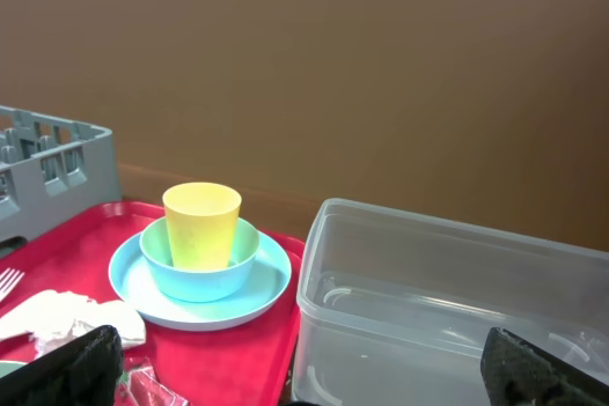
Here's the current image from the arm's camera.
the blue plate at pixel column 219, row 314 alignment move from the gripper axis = 77 mm left; 162 mm down
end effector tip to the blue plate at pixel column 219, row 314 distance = 270 mm
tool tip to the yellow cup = 298 mm
